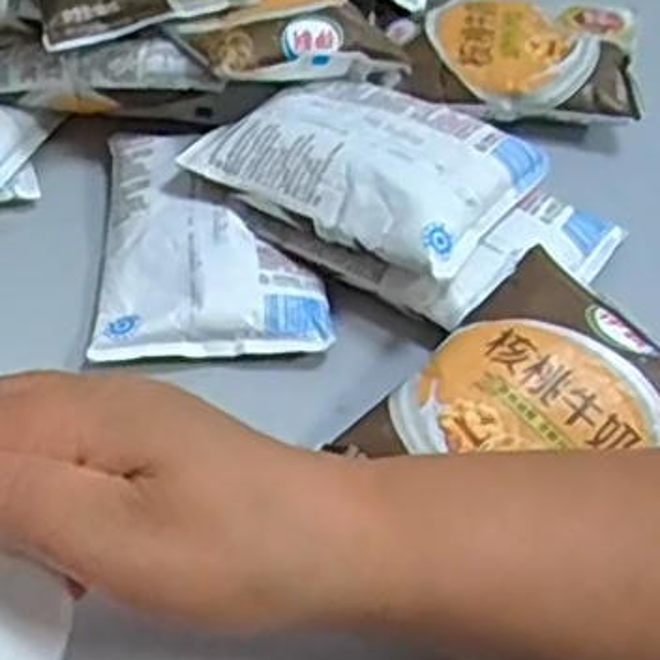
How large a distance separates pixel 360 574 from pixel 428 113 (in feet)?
0.802

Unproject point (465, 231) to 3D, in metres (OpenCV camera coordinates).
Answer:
(0.053, -0.038, 0.430)

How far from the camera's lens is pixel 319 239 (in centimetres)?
44.3

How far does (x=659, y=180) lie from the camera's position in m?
1.347

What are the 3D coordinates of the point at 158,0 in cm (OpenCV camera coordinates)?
(-7.4, -14.1, 46.8)

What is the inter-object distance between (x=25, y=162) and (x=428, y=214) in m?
0.196

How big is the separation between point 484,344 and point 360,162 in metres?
0.091

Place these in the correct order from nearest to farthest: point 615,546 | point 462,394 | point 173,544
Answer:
point 173,544
point 615,546
point 462,394

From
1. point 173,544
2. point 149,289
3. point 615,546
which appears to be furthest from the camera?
point 149,289

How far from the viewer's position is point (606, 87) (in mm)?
510

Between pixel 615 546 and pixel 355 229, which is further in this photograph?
pixel 355 229

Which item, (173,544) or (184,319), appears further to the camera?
(184,319)

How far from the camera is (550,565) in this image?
0.296 m

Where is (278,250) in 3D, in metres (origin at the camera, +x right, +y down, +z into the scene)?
(-0.022, -0.033, 0.455)

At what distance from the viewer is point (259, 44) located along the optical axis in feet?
1.516

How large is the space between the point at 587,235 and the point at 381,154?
98 mm

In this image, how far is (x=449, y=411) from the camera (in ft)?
1.293

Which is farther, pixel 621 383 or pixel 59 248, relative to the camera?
pixel 59 248

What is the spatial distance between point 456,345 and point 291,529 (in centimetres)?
15.4

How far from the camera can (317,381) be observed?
0.436 m

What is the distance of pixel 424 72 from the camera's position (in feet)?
1.706

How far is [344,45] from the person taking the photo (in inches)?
19.02

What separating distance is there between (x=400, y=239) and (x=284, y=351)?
64 millimetres
